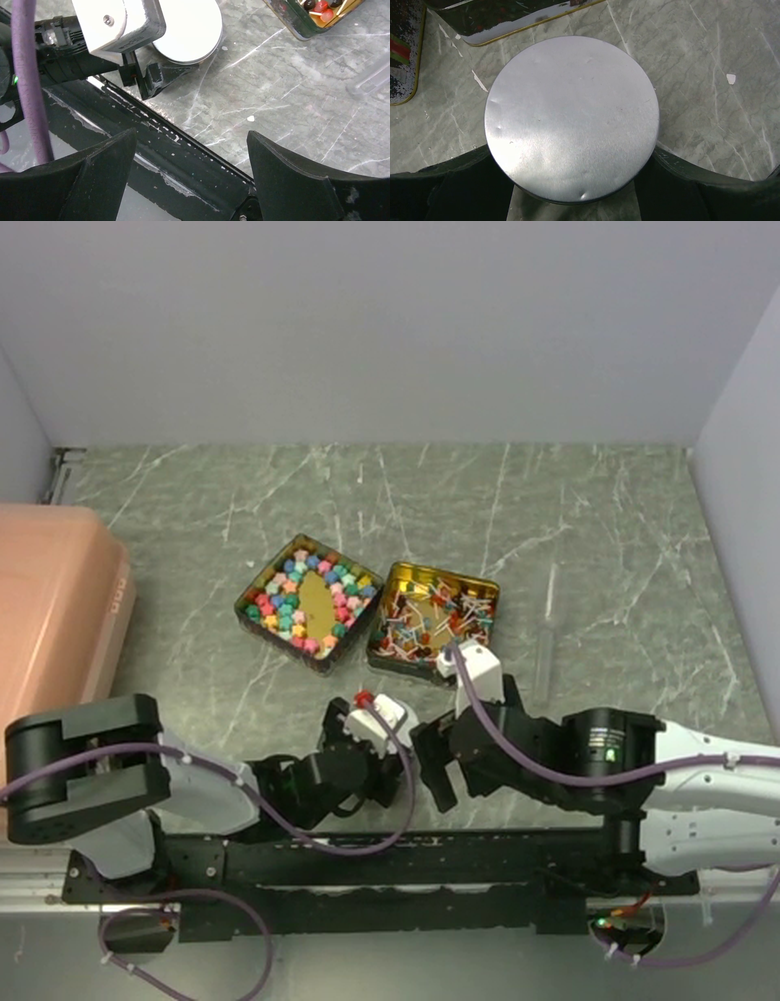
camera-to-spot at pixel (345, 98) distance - 26.9 cm
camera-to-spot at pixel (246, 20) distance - 27.2 cm
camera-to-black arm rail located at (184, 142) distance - 30.2 cm
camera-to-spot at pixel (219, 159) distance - 29.9 cm
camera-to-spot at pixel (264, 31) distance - 27.1 cm
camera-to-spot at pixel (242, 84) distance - 28.3 cm
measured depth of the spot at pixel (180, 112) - 29.8 cm
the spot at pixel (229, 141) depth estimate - 29.5 cm
